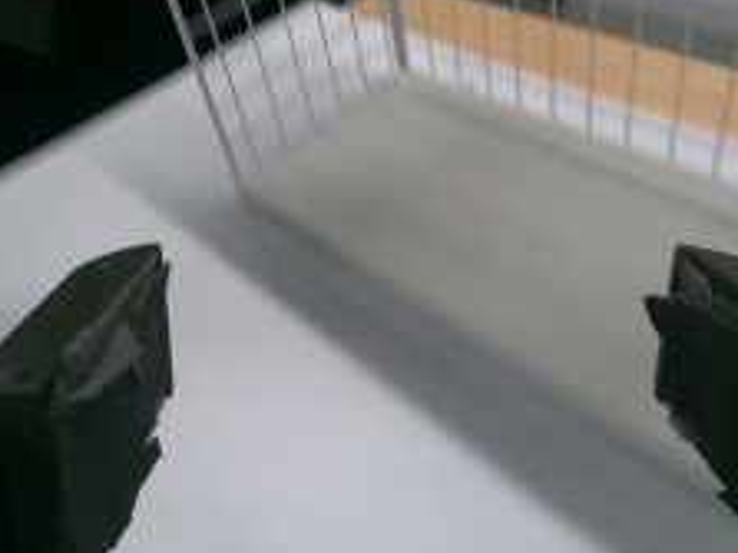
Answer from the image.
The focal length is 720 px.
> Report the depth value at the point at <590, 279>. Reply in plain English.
The point at <590, 279> sits about 13.7 inches away.
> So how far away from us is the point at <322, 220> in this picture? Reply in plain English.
It's roughly 16.1 inches from the lens.
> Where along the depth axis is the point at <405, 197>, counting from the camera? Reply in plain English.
16.2 inches.
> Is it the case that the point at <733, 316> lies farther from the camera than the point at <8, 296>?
no
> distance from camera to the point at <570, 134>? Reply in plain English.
Approximately 16.8 inches.
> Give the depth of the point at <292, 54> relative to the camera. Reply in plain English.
Roughly 21.9 inches from the viewpoint.
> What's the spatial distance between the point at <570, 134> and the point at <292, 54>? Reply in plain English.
Around 9.4 inches, point to point.
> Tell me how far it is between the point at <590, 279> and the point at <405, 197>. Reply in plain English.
Best guess: 4.6 inches.
